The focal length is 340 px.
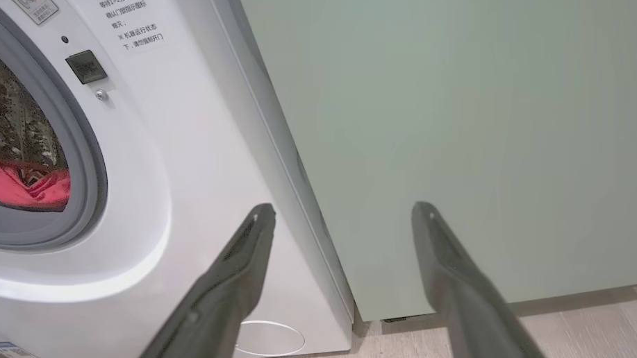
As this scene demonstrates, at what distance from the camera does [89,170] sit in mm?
342

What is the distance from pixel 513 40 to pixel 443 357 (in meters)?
0.46

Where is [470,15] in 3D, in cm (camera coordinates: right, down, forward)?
(10.5, -11.3, 22.9)

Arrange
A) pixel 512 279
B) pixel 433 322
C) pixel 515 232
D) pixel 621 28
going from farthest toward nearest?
pixel 433 322 → pixel 512 279 → pixel 515 232 → pixel 621 28

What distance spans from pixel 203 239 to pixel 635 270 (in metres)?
0.52

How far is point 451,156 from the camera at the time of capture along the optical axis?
0.984 ft

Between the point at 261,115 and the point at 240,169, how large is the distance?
0.05 meters

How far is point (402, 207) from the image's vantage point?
1.117 ft

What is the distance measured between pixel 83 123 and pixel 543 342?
63.5 centimetres

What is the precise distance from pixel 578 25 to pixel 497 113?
8.0 centimetres

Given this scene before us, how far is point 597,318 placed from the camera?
1.538 ft

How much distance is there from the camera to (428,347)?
517mm

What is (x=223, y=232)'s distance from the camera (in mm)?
357

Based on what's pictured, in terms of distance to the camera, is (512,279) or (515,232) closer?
(515,232)

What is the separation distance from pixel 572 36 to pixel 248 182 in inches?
11.05

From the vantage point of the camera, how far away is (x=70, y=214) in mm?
383

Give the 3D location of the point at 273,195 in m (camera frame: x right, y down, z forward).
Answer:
(-0.042, 0.016, 0.325)

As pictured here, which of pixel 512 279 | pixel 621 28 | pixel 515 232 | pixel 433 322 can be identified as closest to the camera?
pixel 621 28

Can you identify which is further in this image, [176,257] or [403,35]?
[176,257]

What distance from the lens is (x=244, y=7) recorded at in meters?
0.24

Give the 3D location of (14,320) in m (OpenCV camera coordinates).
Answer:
(-0.455, 0.211, 0.515)

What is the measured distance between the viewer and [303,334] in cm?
49.1

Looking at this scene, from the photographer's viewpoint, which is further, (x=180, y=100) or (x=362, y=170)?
(x=362, y=170)
